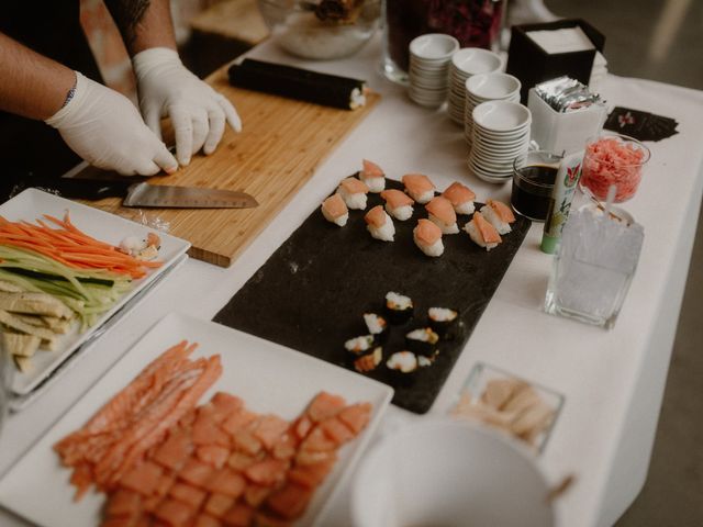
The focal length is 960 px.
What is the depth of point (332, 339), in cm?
105.2
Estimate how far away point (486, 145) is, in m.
1.215
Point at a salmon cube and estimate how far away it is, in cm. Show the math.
Pixel: (289, 501)
Edges: (268, 507), (311, 494)
Apparent size = √((311 − 268)² + (507 − 494)²) = 45 px
Physical size ≈ 4.2 cm
Depth = focal length × physical size / apparent size = 960 × 4.2 / 45 = 89.6 cm
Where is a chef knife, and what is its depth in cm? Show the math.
Pixel: (143, 193)
Edges: (15, 187), (257, 202)
Apparent size = √((257 − 15)² + (202 − 187)²) = 242 px
Physical size ≈ 30.7 cm
Depth = focal length × physical size / apparent size = 960 × 30.7 / 242 = 121.8 cm
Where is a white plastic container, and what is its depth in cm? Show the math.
Pixel: (562, 125)
Edges: (532, 122), (600, 129)
Apparent size = √((600 − 532)² + (129 − 122)²) = 68 px
Physical size ≈ 8.8 cm
Depth = focal length × physical size / apparent size = 960 × 8.8 / 68 = 124.2 cm
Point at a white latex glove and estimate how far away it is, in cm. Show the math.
Pixel: (110, 132)
Edges: (68, 102), (171, 172)
Apparent size = √((171 − 68)² + (172 − 102)²) = 125 px
Physical size ≈ 16.0 cm
Depth = focal length × physical size / apparent size = 960 × 16.0 / 125 = 122.9 cm
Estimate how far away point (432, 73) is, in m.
1.356
